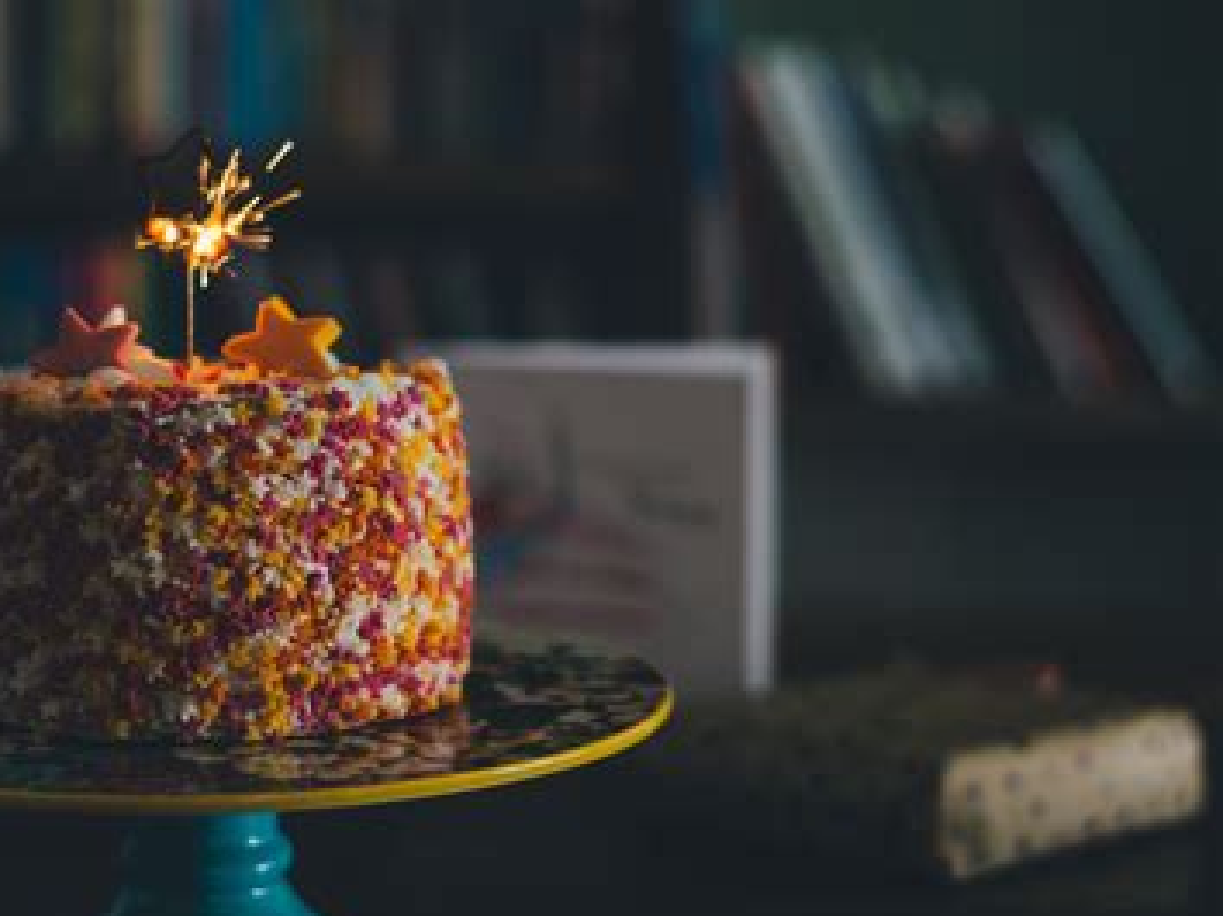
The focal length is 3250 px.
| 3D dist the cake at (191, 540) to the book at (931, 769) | 29.4 cm |
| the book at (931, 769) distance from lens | 110.1 cm |
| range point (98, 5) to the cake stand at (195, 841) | 77.0 cm |
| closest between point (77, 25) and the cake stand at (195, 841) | the cake stand at (195, 841) |
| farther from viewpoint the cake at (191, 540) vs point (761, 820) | point (761, 820) |
